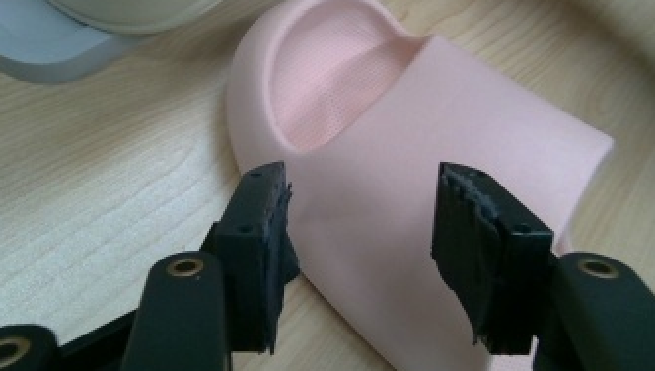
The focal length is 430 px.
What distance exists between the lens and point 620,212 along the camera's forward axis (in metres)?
0.261

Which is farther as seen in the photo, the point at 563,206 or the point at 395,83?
the point at 395,83

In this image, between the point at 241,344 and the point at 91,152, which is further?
the point at 91,152

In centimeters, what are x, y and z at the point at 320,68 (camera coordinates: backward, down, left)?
(-18.2, -5.0, 0.3)

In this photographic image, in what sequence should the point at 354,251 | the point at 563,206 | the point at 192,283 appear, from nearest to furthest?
the point at 192,283 < the point at 563,206 < the point at 354,251

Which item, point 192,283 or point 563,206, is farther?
point 563,206

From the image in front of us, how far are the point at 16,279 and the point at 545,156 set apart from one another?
0.568 ft

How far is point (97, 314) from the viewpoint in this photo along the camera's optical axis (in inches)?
5.40

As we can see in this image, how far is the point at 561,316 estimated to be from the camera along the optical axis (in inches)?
2.75

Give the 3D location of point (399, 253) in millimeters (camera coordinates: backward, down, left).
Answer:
(-127, 20, -21)

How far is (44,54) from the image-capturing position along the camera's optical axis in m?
0.152

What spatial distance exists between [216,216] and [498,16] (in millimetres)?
236

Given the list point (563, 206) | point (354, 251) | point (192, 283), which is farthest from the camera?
point (354, 251)

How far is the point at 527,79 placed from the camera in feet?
0.901

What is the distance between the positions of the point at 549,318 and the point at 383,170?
76mm

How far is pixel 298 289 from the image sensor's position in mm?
167

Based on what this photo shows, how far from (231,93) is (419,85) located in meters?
0.069

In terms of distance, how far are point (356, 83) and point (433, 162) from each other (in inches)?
2.51

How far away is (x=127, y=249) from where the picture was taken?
0.148 metres

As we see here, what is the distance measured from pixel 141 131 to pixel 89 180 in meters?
0.027

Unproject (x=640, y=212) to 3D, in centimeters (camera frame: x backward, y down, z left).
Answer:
(-26.9, 1.7, -19.5)

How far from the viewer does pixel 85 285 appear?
13.9 centimetres

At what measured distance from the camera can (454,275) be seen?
9.4cm
